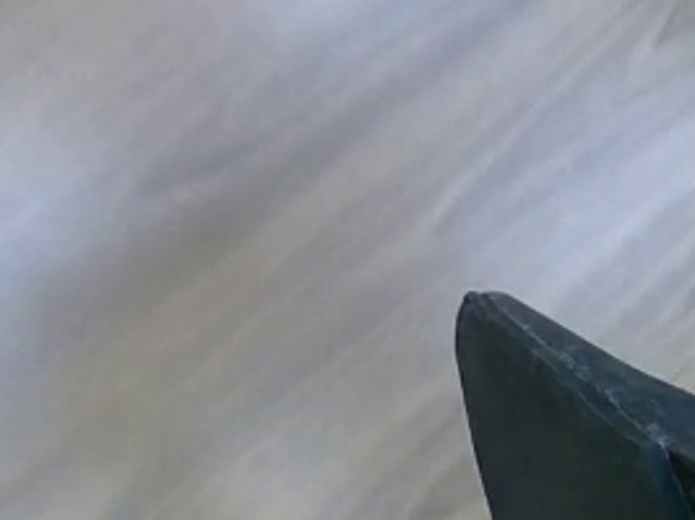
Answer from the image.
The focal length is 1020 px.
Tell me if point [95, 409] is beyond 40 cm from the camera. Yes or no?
No.
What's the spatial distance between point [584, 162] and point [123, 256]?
roughly 15.2 cm
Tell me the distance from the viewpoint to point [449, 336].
33.2 cm.
